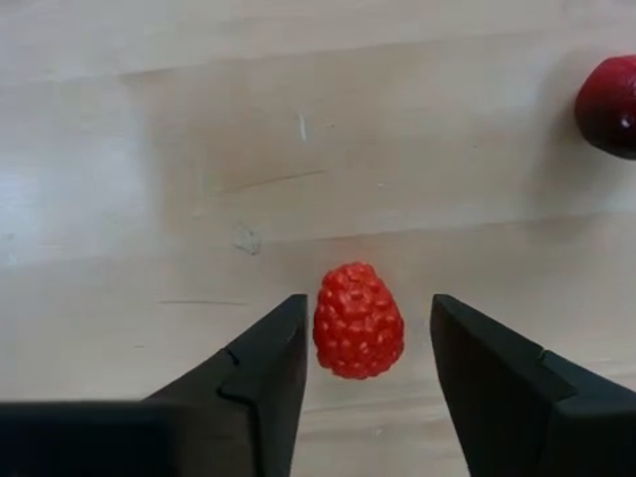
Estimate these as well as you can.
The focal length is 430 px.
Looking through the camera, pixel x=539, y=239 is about 105 millimetres away.
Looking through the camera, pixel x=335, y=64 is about 93 millimetres away.
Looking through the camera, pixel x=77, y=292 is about 116 millimetres away.
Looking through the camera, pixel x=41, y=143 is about 102 millimetres away.
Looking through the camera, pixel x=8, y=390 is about 128 millimetres away.
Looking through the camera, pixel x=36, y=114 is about 99 millimetres away.
